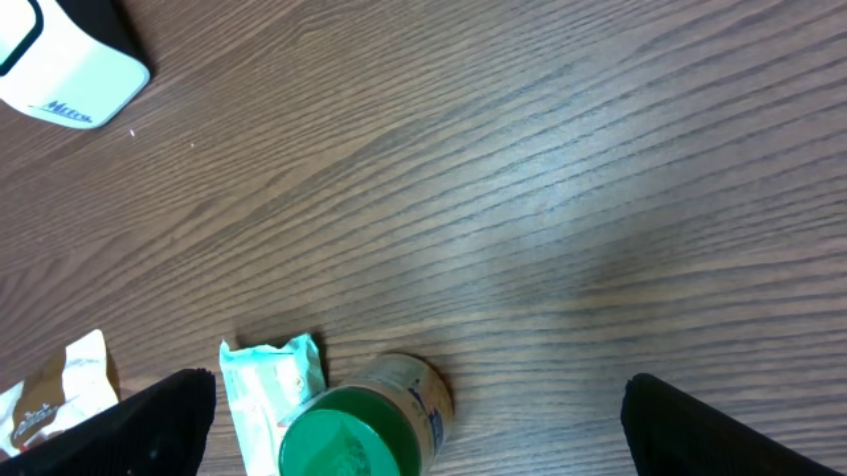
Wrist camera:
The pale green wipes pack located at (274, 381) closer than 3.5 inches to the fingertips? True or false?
False
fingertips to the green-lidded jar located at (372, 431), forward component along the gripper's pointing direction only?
0.062 meters
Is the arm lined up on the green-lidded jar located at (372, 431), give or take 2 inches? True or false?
False
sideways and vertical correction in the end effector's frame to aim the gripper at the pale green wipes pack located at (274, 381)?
0.093 meters to the left; 0.125 meters down
